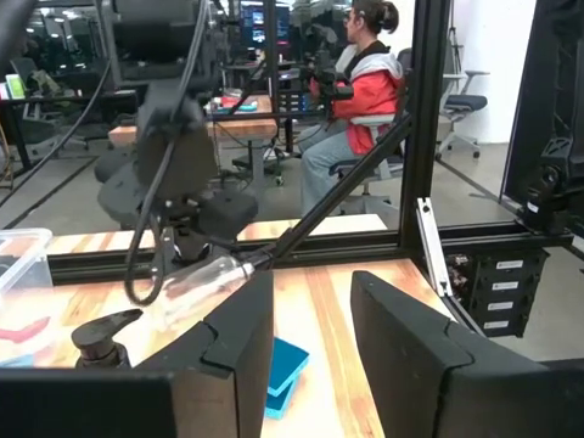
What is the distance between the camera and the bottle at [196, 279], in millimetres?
~603 mm
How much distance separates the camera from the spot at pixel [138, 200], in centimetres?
~36.6 cm
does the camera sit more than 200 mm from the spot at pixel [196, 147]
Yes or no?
yes
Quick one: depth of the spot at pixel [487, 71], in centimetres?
~360.6 cm
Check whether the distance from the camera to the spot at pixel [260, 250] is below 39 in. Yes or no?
yes
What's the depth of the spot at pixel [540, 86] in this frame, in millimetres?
~2483 mm
